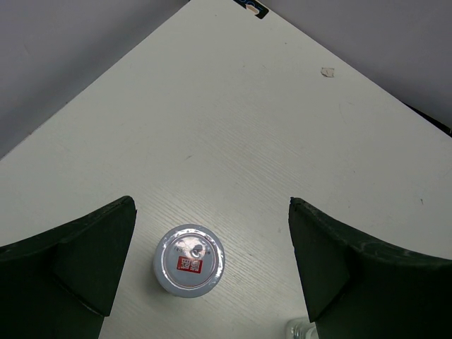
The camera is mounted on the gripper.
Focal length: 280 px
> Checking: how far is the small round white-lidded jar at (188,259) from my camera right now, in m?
0.234 m
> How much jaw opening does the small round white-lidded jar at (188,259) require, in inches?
2.4 in
